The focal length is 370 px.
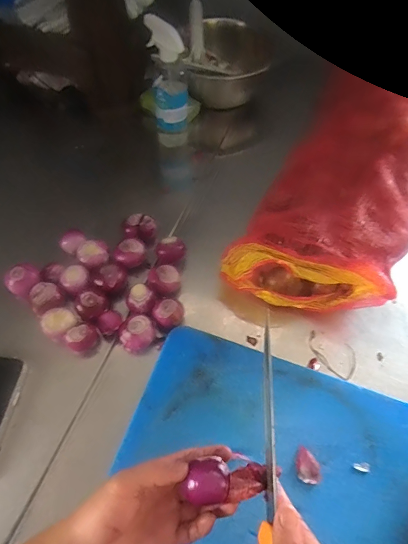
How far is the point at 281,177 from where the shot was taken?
2.216 ft

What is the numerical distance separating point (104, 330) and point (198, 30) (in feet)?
2.23

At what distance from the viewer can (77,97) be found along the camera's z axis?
80.3cm

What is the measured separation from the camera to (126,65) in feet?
2.52

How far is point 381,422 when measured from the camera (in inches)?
19.84

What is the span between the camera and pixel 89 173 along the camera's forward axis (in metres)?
0.87

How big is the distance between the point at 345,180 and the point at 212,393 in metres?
0.42

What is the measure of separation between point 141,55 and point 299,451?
788 millimetres

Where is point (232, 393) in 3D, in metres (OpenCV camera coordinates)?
(0.040, 0.171, 0.522)

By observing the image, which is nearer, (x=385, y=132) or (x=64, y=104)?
(x=385, y=132)

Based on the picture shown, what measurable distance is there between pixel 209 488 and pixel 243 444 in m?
0.15

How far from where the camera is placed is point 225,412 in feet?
1.68

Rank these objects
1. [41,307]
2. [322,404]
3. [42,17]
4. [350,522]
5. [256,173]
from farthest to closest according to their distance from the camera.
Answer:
1. [256,173]
2. [42,17]
3. [41,307]
4. [322,404]
5. [350,522]

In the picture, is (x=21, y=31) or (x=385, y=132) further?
(x=21, y=31)

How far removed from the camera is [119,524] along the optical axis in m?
0.33

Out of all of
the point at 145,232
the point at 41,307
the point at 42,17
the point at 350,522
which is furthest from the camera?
the point at 42,17

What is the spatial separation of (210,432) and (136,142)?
2.074 ft

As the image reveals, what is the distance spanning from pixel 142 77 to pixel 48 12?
0.20 metres

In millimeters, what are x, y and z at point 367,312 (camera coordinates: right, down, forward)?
(267, 67, 605)

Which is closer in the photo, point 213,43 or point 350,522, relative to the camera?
point 350,522

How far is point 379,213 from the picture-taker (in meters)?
0.59

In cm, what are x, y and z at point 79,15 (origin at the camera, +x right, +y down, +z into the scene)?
(-22.5, -46.4, 67.1)

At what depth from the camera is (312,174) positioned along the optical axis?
2.150 ft
